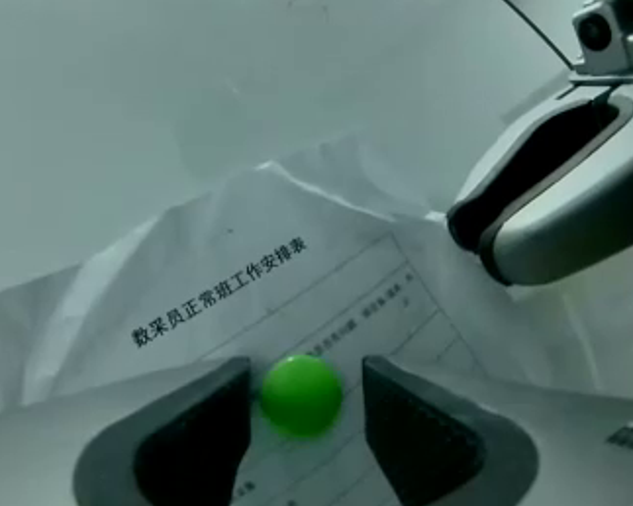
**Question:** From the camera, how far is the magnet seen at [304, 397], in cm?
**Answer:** 10.0

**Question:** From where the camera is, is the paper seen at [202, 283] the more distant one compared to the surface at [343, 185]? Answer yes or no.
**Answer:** no

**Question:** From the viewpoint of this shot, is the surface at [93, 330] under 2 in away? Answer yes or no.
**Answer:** no

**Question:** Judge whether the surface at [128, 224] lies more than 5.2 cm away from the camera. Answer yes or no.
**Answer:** yes

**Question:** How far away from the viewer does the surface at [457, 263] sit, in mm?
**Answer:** 145

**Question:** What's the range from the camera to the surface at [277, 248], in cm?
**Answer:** 12.1

